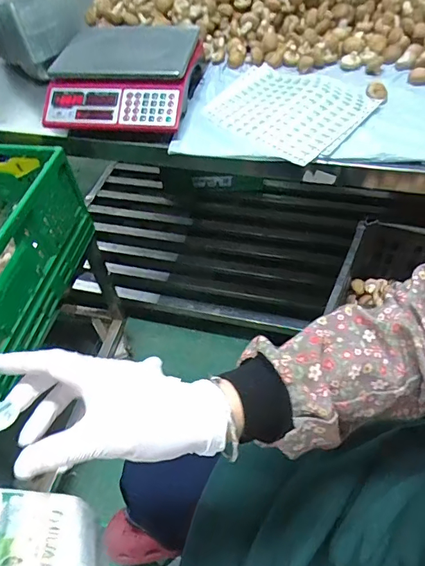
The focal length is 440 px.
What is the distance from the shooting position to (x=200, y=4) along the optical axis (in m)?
1.08

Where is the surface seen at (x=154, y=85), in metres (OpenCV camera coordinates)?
(-0.118, -0.402, 0.899)

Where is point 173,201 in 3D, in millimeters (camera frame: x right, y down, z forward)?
(-157, -327, 1782)

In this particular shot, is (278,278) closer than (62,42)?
No

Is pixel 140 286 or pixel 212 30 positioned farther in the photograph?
pixel 140 286

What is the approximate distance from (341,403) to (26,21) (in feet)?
3.53

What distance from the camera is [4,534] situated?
0.28 m

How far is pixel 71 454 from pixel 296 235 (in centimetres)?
139.5

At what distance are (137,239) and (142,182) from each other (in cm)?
31.3

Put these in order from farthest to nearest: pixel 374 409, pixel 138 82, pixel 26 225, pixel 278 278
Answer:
1. pixel 278 278
2. pixel 138 82
3. pixel 26 225
4. pixel 374 409

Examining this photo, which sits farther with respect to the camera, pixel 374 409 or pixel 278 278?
pixel 278 278

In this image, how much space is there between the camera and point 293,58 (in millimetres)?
1031

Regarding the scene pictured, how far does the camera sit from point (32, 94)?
1136mm

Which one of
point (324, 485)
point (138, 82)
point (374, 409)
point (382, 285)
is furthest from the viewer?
point (382, 285)

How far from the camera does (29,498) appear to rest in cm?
29.9

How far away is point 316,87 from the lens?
91.3cm

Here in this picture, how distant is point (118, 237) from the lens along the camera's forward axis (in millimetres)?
1639

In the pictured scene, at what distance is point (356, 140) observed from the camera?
2.844 ft

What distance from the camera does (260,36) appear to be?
1050 millimetres

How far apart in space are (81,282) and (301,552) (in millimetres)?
1209

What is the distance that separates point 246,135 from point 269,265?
26.47 inches

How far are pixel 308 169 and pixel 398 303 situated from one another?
54.4cm

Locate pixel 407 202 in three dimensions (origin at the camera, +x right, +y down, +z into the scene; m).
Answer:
(0.386, -0.159, 0.873)
